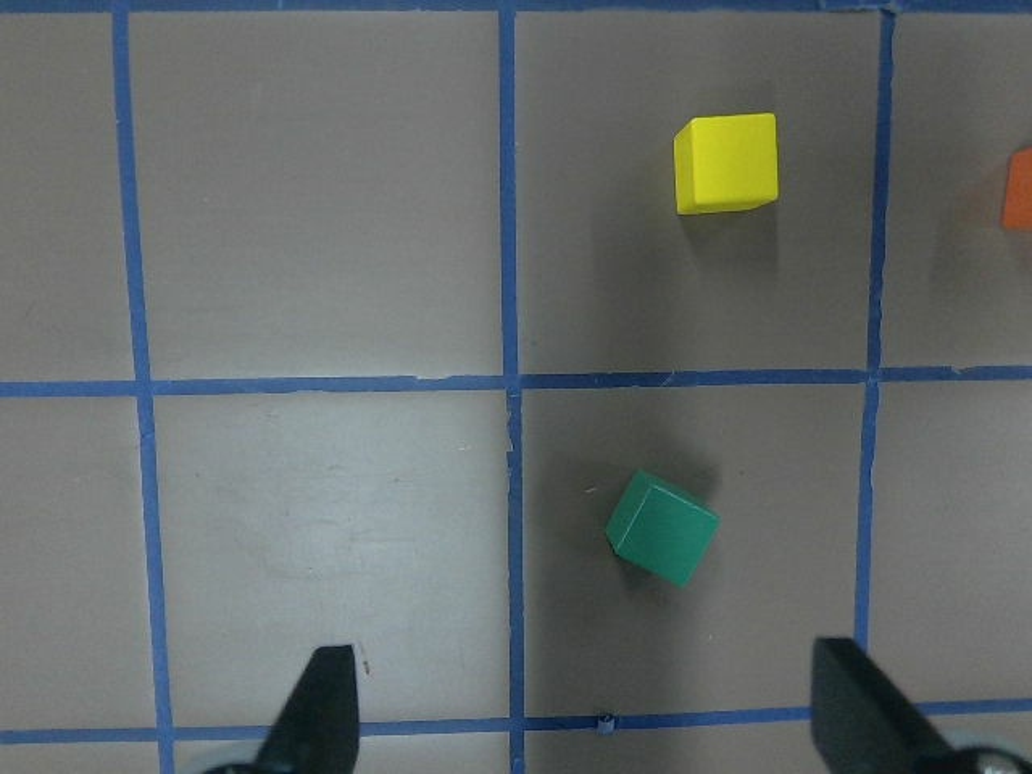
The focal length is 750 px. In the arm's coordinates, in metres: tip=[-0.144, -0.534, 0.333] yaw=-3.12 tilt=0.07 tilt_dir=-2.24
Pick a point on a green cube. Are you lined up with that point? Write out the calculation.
Green cube: at (661, 528)
Spot straight below the gripper: (521, 446)
Gap right in the picture ≈ 0.083 m
Gap up in the picture ≈ -0.046 m
Picture right, in the arm's axes = (cos(yaw), sin(yaw)) = (cos(-3.12), sin(-3.12)) = (-1.000, -0.022)
Picture up, in the arm's axes = (-sin(yaw), cos(yaw)) = (0.022, -1.000)
Move = gap right × picture right + gap up × picture up = 0.083 × (-1.000, -0.022) + (-0.046) × (0.022, -1.000) = (-0.084, 0.044) m
New position = tip + move = (-0.144, -0.534) + (-0.084, 0.044) = (-0.228, -0.490) m
Length of the move = √((-0.084)² + 0.044²) = 0.095 m
Lined up (within 0.02 m)? 0.095 ≥ 0.02, so no
